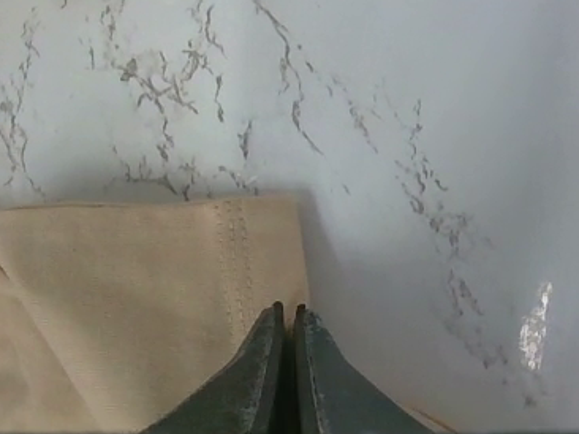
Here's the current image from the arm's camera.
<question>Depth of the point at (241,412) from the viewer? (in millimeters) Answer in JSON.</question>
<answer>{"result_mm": 90}</answer>
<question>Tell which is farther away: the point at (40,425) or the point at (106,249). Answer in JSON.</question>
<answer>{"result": "point at (40,425)"}</answer>
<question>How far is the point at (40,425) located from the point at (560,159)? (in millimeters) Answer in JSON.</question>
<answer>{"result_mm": 172}</answer>
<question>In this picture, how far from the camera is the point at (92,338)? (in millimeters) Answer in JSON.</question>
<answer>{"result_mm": 167}</answer>
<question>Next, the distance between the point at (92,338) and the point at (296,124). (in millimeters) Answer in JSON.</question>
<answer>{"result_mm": 80}</answer>
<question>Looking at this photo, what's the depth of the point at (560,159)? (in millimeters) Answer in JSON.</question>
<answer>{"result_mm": 148}</answer>
